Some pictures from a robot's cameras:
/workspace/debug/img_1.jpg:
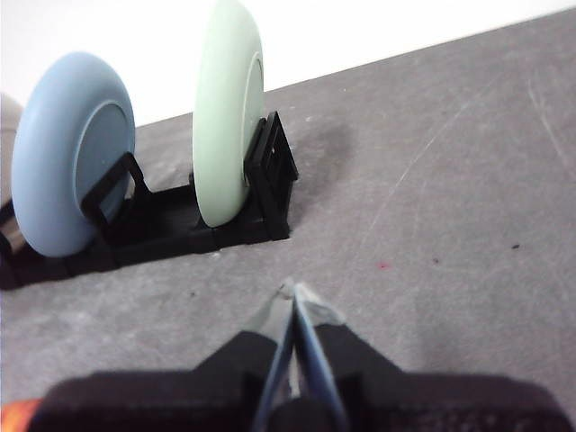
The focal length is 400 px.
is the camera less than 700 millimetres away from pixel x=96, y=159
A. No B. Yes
B.

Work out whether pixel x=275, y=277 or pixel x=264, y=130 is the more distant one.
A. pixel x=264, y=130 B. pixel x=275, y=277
A.

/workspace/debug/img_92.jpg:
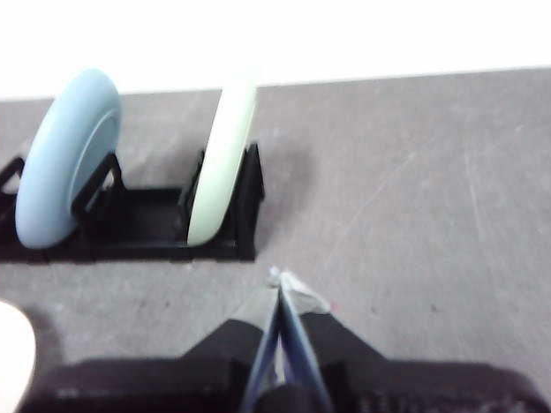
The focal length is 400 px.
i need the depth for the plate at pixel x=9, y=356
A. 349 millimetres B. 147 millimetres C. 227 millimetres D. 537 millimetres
A.

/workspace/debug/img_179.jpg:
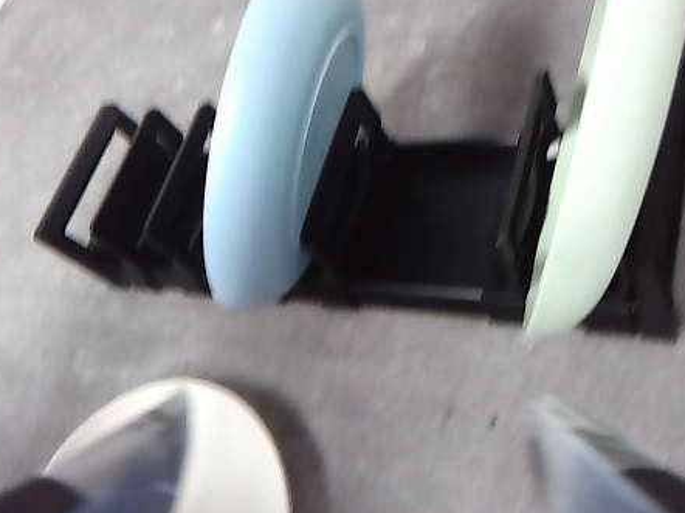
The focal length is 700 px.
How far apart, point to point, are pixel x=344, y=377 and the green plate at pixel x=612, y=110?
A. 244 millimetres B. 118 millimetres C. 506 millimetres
A.

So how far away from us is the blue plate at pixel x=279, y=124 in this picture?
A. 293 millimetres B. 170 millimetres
A.

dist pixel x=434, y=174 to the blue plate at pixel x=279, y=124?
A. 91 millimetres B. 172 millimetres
B.

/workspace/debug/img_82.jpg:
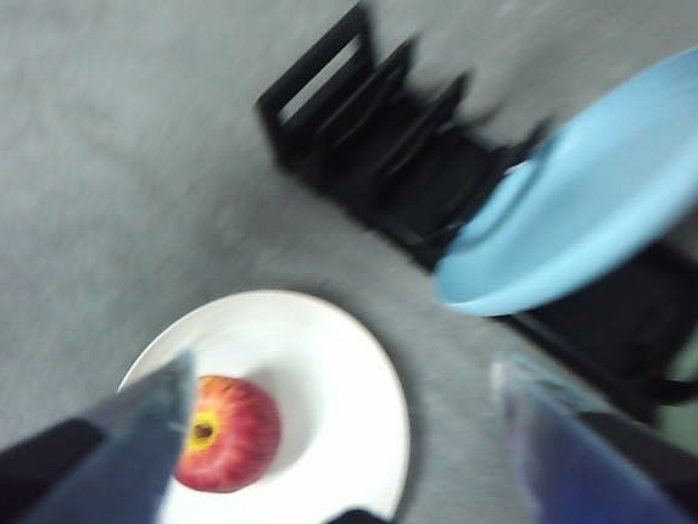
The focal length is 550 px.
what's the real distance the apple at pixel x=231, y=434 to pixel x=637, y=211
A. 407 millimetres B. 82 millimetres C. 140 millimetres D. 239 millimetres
D.

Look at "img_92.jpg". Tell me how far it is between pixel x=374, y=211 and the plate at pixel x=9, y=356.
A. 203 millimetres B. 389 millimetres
B.

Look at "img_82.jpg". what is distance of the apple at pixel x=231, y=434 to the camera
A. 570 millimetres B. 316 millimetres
B.

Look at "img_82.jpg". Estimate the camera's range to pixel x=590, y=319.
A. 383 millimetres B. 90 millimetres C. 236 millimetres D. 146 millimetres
A.

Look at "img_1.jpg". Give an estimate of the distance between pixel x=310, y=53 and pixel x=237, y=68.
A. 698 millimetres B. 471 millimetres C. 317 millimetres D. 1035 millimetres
B.

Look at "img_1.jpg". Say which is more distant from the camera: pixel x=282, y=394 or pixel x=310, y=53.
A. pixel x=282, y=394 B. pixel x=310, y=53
B.

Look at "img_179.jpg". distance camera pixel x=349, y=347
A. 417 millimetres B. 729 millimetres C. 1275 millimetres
A.

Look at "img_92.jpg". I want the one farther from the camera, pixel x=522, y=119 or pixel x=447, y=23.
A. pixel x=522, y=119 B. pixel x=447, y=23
B.

